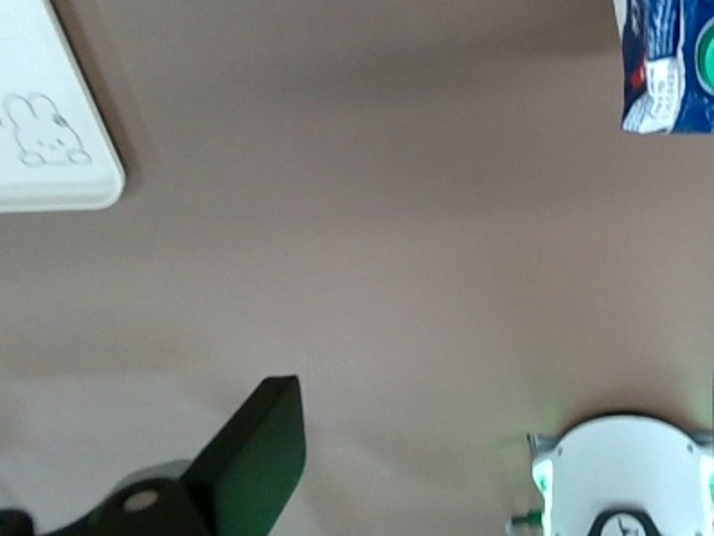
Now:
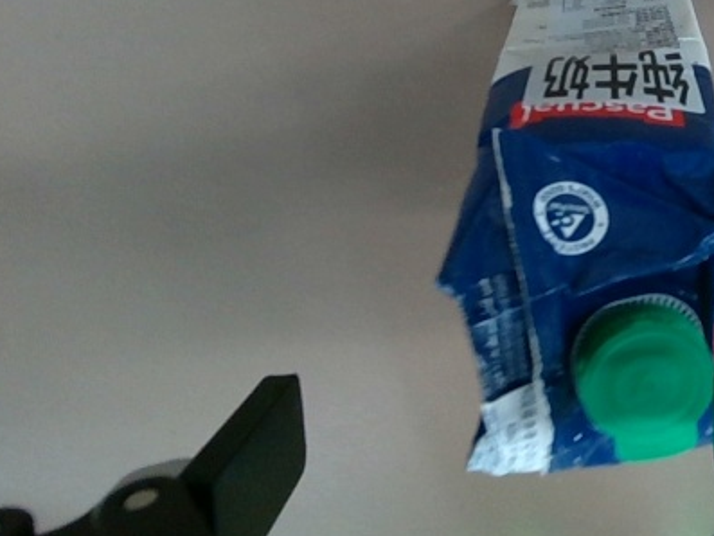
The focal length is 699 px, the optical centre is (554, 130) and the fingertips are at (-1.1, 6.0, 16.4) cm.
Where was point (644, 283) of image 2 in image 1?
out of view
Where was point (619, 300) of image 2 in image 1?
out of view
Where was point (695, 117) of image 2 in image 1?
out of view
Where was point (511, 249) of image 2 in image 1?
out of view
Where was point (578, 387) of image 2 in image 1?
[702, 58]
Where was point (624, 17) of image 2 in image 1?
out of view
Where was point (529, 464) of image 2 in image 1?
[666, 115]
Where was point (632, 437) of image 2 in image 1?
out of view
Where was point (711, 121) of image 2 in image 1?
out of view
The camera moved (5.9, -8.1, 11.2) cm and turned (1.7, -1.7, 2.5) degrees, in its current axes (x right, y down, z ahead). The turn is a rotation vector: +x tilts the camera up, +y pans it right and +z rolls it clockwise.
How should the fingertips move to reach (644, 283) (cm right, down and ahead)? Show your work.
In image 1: out of view, so can't triangulate
Depth by eye ≈ 15.8 cm
Right of the camera = (x - centre x) · depth / focal length = (644 - 554) · 15.8 / 699 = 2.0 cm
Down from the camera = (y - centre y) · depth / focal length = (283 - 130) · 15.8 / 699 = 3.5 cm
Offset = (right, down, depth) - fingertips = (2.0, 3.5, 15.8) - (-1.1, 6.0, 16.4) = (3.1, -2.5, -0.6) cm
Would the fingertips close on that exact spot? no
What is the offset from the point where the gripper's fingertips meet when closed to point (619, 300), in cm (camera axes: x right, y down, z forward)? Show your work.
In image 1: out of view, so can't triangulate
Depth by eye ≈ 15.8 cm
Right of the camera = (x - centre x) · depth / focal length = (619 - 554) · 15.8 / 699 = 1.5 cm
Down from the camera = (y - centre y) · depth / focal length = (300 - 130) · 15.8 / 699 = 3.8 cm
Offset = (right, down, depth) - fingertips = (1.5, 3.8, 15.8) - (-1.1, 6.0, 16.4) = (2.6, -2.2, -0.6) cm
Would the fingertips close on that exact spot? no
